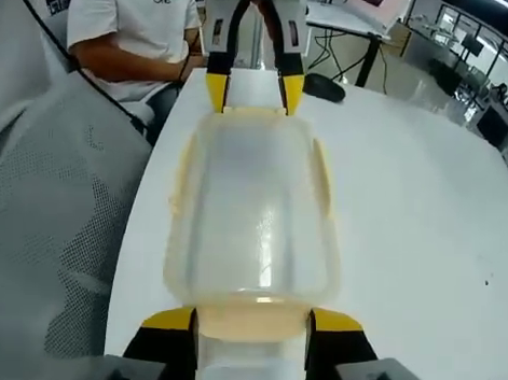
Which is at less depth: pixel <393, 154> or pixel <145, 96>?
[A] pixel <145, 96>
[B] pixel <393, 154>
B
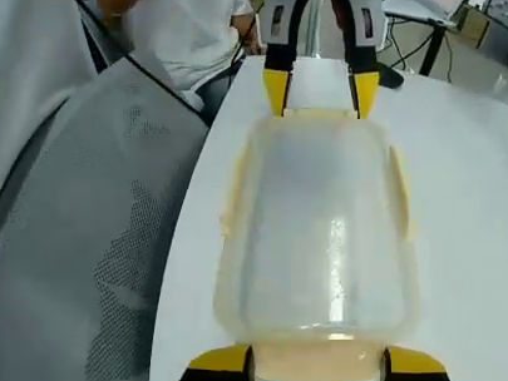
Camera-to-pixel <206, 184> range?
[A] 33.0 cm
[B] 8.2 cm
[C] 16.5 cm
A
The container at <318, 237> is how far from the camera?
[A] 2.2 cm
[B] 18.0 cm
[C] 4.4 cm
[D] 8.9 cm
B
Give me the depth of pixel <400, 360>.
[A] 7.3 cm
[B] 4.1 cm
A
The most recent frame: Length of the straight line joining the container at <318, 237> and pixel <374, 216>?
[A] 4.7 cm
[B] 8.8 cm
A
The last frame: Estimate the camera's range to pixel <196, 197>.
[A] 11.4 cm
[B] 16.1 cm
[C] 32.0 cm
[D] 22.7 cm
C
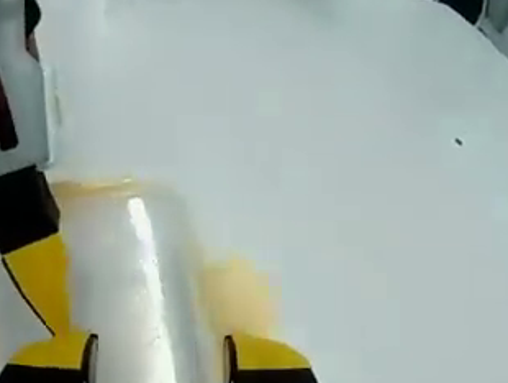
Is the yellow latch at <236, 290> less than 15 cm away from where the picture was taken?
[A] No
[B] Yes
A
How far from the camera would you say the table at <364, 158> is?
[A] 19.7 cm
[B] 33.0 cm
B
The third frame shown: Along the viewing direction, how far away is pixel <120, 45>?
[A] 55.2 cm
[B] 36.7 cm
B
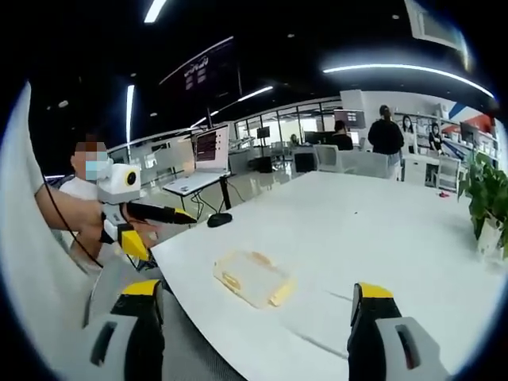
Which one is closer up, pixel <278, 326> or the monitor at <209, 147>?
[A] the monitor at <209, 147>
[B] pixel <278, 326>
B
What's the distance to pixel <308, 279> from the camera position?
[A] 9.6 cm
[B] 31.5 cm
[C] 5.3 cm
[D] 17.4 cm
B
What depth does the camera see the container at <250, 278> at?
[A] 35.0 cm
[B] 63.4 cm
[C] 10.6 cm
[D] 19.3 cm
A
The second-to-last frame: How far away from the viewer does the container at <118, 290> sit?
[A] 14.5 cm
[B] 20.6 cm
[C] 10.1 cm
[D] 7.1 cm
B
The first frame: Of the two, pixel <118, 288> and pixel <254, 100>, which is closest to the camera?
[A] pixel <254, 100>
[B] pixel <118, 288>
B
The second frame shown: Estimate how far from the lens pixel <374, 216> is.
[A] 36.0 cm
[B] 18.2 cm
B
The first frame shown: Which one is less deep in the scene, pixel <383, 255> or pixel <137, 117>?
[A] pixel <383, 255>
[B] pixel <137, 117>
A
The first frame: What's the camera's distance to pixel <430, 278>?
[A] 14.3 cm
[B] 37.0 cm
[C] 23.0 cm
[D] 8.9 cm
C
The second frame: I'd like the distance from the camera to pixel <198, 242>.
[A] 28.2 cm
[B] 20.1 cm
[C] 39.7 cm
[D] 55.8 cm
A
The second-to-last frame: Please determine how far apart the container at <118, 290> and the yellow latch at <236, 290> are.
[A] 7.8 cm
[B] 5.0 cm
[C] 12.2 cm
A
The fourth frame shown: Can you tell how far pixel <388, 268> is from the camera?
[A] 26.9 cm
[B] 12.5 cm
A
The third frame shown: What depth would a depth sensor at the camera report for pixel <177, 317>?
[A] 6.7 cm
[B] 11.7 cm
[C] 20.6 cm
C
